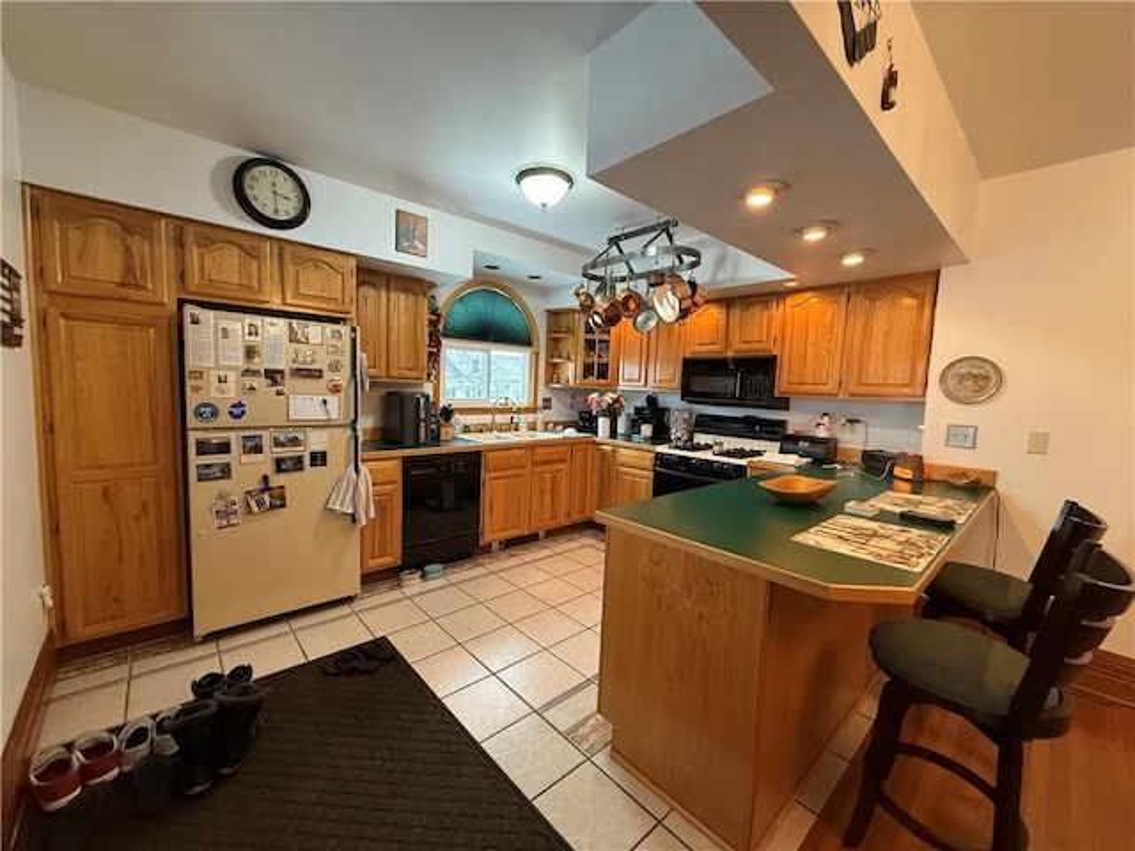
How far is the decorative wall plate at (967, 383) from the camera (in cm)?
261.7
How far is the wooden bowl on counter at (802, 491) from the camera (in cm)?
197.0
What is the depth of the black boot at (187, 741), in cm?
155.7
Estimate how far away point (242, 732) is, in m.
1.639
